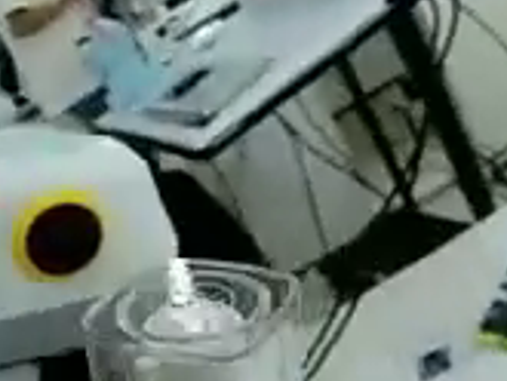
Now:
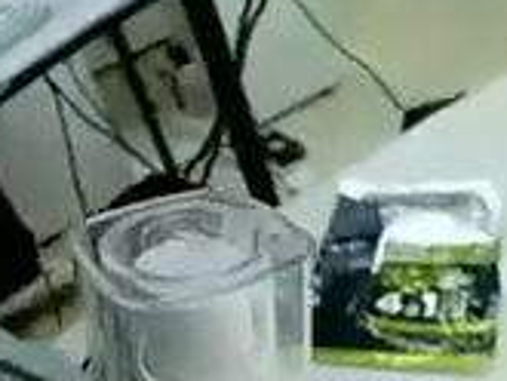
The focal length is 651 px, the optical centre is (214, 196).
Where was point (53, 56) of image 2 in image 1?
[274, 100]
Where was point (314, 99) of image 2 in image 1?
out of view
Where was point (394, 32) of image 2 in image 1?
out of view
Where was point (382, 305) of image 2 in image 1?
out of view
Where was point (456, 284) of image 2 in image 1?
out of view
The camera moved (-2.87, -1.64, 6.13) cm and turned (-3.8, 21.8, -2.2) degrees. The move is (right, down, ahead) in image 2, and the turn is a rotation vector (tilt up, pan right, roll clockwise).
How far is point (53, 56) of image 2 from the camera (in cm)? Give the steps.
In image 1: (274, 100)
Lens distortion: too large to triangulate
Depth ≈ 36.5 cm
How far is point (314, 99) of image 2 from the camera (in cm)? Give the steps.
In image 1: out of view, so can't triangulate
Depth ≈ 215.2 cm
